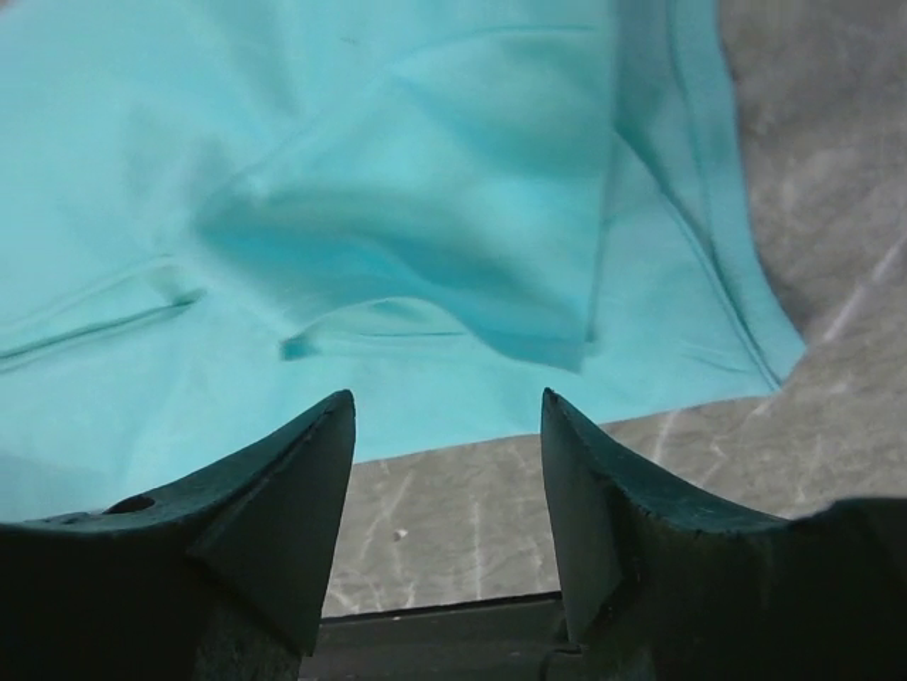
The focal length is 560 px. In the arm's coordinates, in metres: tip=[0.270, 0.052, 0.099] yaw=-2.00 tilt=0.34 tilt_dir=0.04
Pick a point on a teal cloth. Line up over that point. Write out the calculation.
Teal cloth: pixel (442, 209)
Going straight down, the gripper lands at: (490, 264)
Offset right in the picture ≈ -0.019 m
Offset up in the picture ≈ 0.022 m
Picture right, in the arm's axes = (cos(yaw), sin(yaw)) = (cos(-2.00), sin(-2.00)) = (-0.416, -0.909)
Picture up, in the arm's axes = (-sin(yaw), cos(yaw)) = (0.909, -0.416)
Move = offset right · picture right + offset up · picture up = -0.019 · (-0.416, -0.909) + 0.022 · (0.909, -0.416) = (0.028, 0.008) m
Goal = tip + move = (0.270, 0.052) + (0.028, 0.008) = (0.298, 0.060) m
Distance to move = √(0.028² + 0.008²) = 0.029 m
Lined up before moving (within 0.02 m)? 0.029 ≥ 0.02, so no
